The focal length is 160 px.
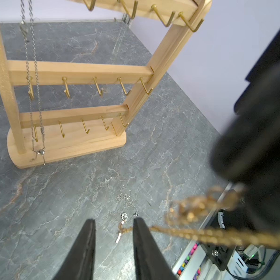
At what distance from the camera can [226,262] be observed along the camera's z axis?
0.38 metres

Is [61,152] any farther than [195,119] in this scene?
No

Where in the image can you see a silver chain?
(36, 70)

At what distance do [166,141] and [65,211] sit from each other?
31.4 cm

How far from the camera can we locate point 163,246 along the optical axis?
13.11 inches

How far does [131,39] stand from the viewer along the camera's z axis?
65.8 cm

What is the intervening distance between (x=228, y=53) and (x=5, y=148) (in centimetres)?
68.4

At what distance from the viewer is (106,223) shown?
0.965ft

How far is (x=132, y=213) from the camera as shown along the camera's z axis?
1.083ft

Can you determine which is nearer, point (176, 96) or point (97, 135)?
point (97, 135)

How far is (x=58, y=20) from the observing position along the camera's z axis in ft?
1.64

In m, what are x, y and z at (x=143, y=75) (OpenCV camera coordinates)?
(0.003, -0.096, 0.253)

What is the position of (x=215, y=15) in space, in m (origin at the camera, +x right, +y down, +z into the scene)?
(0.237, -0.377, 0.559)

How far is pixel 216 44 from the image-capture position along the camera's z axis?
0.58 metres

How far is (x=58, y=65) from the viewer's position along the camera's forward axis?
174 millimetres

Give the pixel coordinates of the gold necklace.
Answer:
[197, 233]

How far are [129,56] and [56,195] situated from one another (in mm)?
514

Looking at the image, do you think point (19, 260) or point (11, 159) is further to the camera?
point (11, 159)

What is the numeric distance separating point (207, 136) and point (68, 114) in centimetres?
47.1

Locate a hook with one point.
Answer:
(169, 18)
